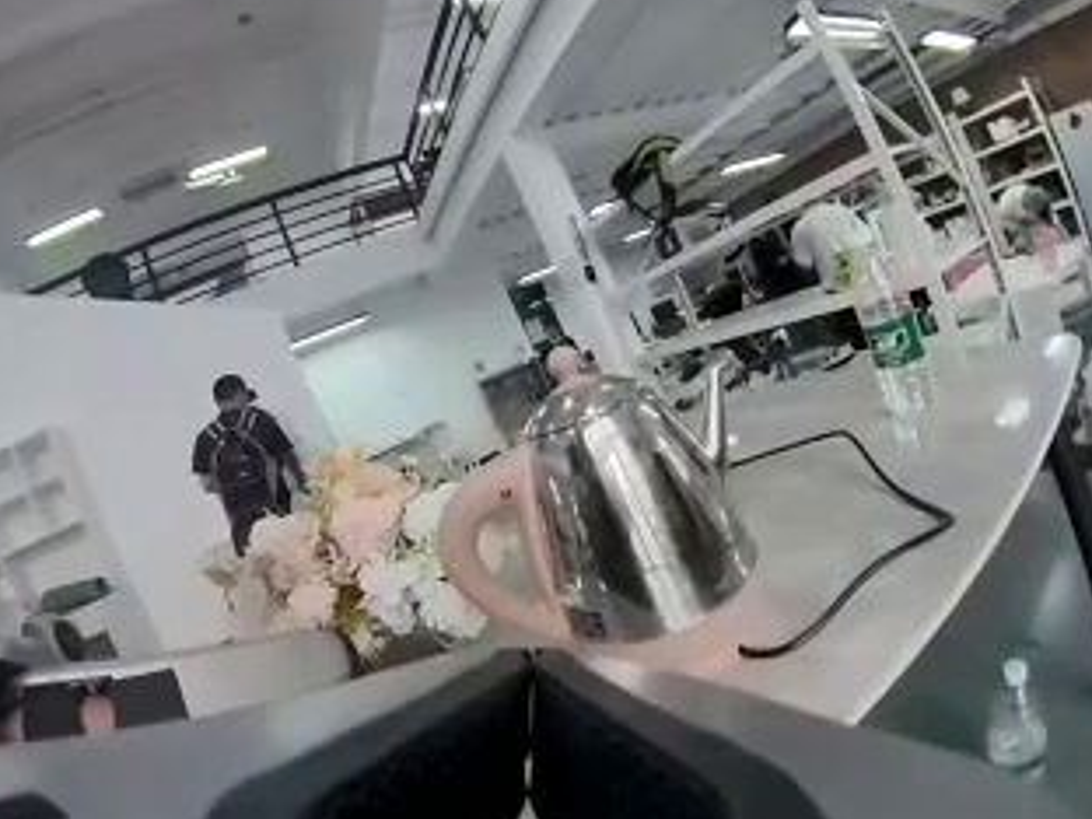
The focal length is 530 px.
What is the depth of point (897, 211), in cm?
147.4
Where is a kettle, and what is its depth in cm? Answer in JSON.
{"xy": [638, 544], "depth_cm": 32.1}
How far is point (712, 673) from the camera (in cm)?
30.5
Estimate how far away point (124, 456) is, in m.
3.006
